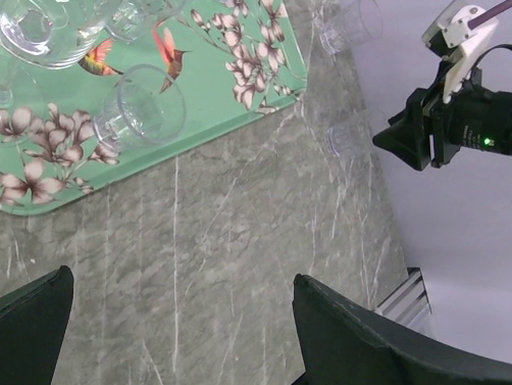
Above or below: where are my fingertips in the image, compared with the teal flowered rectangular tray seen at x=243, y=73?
below

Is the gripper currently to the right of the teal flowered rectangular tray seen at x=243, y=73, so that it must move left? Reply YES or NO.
NO

